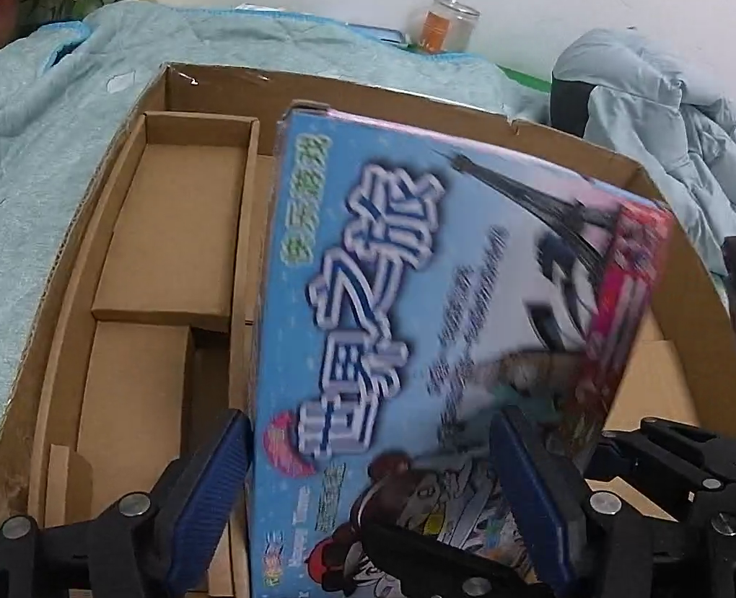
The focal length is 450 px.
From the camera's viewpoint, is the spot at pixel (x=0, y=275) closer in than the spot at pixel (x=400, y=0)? Yes.
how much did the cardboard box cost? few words Can't tell from the photo.
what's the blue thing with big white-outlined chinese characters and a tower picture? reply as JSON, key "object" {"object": "printed box"}
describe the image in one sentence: A two-jawed gripper is at a blue illustrated box with Chinese text, over an open cardboard box with compartments, with pale blue-green fabric around it.
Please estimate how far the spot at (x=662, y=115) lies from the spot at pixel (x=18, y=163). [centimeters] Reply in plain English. 71.5 cm or so.
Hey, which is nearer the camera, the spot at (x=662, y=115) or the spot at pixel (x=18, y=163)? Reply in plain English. Pretty sure it's the spot at pixel (x=18, y=163).
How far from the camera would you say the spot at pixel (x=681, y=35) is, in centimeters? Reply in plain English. I'd say 75.9 cm.
